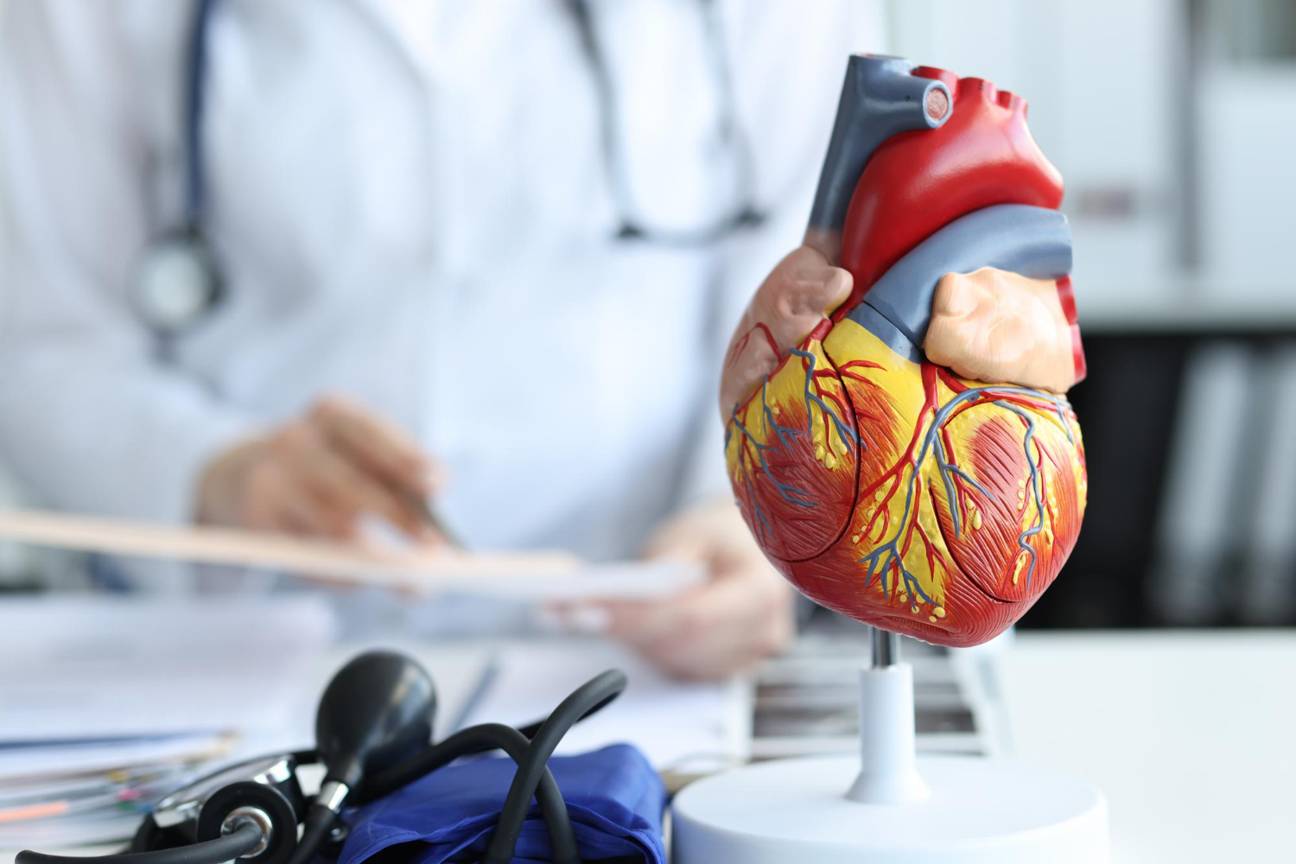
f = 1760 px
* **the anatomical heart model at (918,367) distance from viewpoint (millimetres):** 454
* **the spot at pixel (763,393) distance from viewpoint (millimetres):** 470
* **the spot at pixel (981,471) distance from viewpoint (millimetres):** 448
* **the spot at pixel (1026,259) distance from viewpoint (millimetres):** 472
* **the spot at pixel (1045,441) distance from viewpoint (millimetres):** 459
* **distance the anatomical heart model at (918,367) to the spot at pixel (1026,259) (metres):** 0.047
